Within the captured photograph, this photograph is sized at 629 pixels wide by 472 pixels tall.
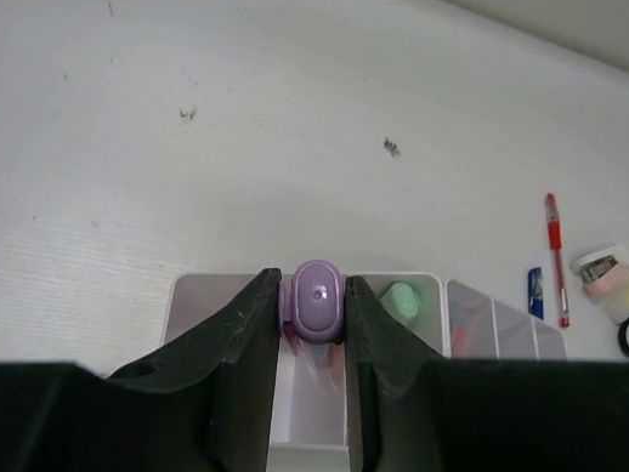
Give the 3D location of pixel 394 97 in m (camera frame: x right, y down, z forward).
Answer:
(0.086, -0.149, 0.504)

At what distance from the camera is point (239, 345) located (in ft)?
0.293

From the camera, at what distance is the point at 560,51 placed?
640 millimetres

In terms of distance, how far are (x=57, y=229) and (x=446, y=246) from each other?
32.6cm

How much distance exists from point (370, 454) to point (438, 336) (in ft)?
0.663

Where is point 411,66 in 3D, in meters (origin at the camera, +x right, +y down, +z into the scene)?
(0.110, -0.194, 0.534)

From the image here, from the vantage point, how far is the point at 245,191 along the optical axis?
40.6cm

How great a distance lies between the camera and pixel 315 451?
0.337 m

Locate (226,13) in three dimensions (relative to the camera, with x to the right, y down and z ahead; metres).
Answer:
(-0.090, -0.227, 0.482)

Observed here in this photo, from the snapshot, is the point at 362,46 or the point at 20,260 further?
the point at 362,46

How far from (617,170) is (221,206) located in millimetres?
489

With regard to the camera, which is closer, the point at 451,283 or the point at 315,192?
the point at 451,283

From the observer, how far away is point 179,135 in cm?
40.9

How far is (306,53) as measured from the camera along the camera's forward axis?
1.614 feet

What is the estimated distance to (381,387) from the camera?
0.064 meters

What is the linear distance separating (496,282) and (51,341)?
37.0 centimetres

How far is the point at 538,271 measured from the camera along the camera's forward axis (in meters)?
0.459

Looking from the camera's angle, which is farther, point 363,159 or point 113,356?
point 363,159

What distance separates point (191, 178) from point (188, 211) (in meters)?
0.030

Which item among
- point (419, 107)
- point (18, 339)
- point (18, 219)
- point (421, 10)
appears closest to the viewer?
point (18, 339)

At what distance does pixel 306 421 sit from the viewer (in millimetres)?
338

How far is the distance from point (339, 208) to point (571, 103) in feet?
1.261

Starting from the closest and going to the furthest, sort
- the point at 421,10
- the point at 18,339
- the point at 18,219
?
1. the point at 18,339
2. the point at 18,219
3. the point at 421,10
